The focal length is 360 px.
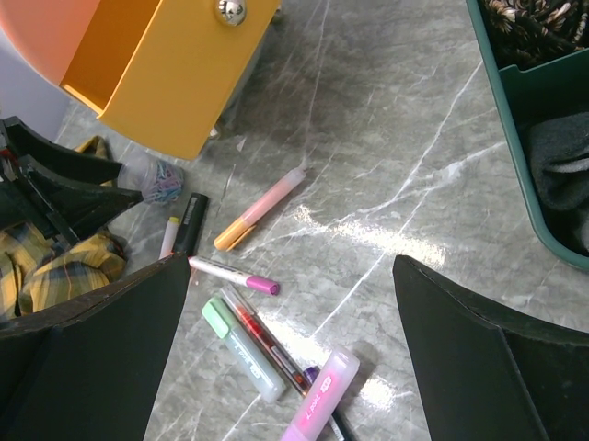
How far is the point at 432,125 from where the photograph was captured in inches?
11.76

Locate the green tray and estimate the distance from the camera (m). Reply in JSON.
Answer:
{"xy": [514, 138], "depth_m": 0.183}

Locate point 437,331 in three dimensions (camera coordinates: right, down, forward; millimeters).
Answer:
(38, 32, 101)

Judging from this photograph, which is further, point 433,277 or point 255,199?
point 255,199

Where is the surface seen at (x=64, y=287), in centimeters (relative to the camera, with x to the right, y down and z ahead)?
(-30.6, 8.9, 46.4)

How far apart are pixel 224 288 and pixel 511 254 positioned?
0.257 metres

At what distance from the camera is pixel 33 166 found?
1.017 ft

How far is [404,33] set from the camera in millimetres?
333

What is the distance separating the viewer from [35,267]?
21.66 inches

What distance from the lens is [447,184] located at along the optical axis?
28.1 centimetres

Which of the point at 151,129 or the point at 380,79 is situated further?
the point at 380,79

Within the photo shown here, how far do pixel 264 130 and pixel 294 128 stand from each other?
0.133 feet

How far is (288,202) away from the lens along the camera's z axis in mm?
359

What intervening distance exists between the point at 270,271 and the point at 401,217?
0.136 meters

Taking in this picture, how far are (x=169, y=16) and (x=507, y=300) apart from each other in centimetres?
29.3

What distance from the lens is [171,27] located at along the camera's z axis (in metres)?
0.238

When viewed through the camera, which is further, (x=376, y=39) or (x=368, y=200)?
(x=376, y=39)

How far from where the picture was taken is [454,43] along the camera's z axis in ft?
0.999
